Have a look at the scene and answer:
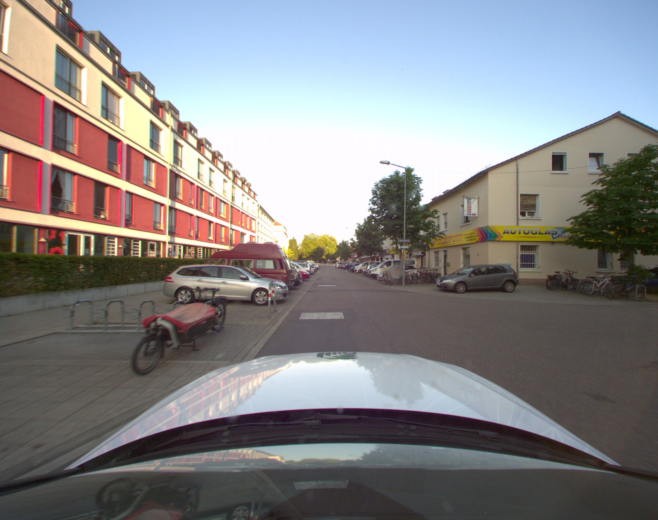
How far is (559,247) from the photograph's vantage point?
16942 mm

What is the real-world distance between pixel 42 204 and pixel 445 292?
22.3 meters

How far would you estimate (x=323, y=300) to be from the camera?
10355mm

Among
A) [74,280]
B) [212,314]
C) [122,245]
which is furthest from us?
[122,245]

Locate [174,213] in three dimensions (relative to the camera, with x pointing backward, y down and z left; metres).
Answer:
(-24.82, -4.43, 16.04)

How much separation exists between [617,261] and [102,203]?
1502 inches

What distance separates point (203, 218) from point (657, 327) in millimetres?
34652

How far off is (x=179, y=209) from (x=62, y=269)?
63.7ft

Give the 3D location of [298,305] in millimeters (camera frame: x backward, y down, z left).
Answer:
(-9453, 1763, 1356)

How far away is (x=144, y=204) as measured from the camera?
812 inches

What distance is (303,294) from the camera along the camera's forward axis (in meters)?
12.9

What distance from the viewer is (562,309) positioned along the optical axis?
28.6 ft

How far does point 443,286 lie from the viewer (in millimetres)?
13634

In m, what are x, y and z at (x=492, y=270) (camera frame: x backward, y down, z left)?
(-14.52, 0.67, -9.35)

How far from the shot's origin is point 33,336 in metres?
5.02

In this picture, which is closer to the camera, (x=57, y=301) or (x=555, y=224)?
(x=57, y=301)

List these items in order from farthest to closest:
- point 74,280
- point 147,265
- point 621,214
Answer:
point 621,214 → point 147,265 → point 74,280

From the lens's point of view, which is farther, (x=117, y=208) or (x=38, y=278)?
(x=117, y=208)

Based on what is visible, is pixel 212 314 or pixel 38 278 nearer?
pixel 212 314

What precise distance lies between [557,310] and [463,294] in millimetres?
4488

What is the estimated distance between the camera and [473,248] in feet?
61.6

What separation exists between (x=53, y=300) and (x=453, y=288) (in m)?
16.2

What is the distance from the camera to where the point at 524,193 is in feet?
55.7
